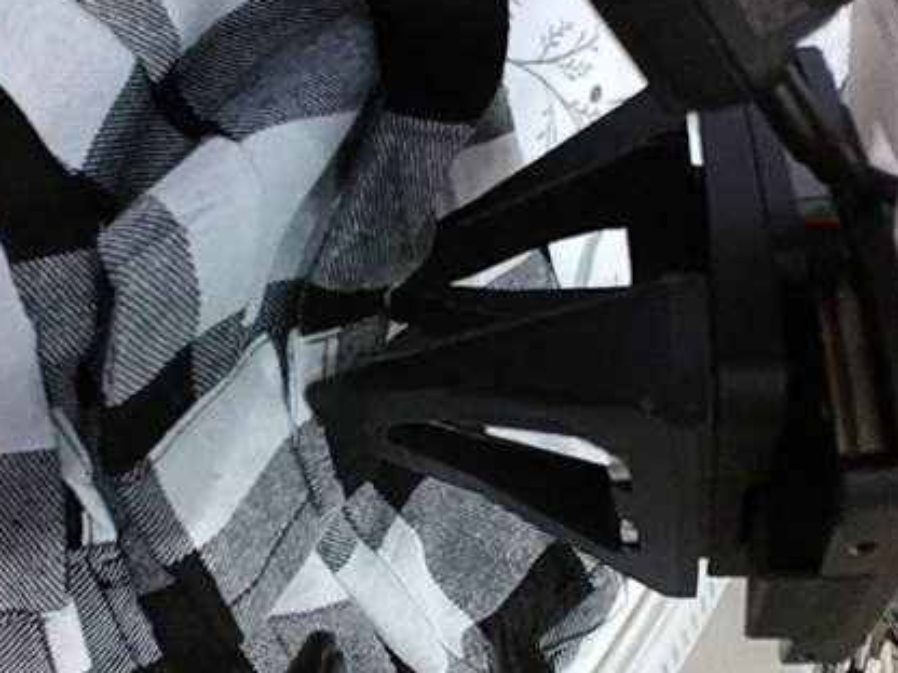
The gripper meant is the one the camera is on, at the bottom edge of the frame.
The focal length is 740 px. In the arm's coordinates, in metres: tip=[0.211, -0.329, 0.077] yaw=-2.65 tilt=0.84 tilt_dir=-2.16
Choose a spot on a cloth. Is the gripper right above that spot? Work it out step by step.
Cloth: pixel (119, 65)
Spot straight below the gripper: (225, 541)
Gap right in the picture ≈ -0.019 m
Gap up in the picture ≈ 0.086 m
Picture right, in the arm's axes = (cos(yaw), sin(yaw)) = (cos(-2.65), sin(-2.65)) = (-0.882, -0.472)
Picture up, in the arm's axes = (-sin(yaw), cos(yaw)) = (0.472, -0.882)
Move = gap right × picture right + gap up × picture up = -0.019 × (-0.882, -0.472) + 0.086 × (0.472, -0.882) = (0.057, -0.067) m
New position = tip + move = (0.211, -0.329) + (0.057, -0.067) = (0.268, -0.396) m
Distance to move = √(0.057² + (-0.067)²) = 0.088 m
Lined up (within 0.02 m)? 0.088 ≥ 0.02, so no
